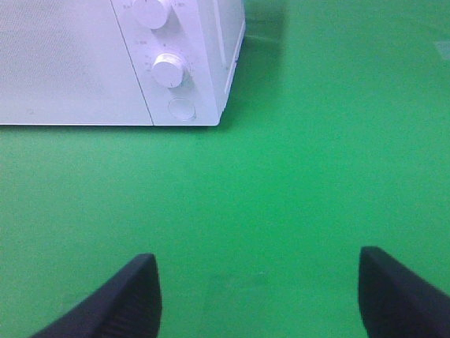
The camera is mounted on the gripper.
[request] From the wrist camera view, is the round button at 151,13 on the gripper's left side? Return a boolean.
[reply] True
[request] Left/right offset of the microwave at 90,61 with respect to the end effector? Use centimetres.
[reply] Left: 18.6 cm.
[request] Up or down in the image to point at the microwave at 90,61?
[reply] Up.
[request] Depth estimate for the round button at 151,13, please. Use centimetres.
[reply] 40.5 cm.
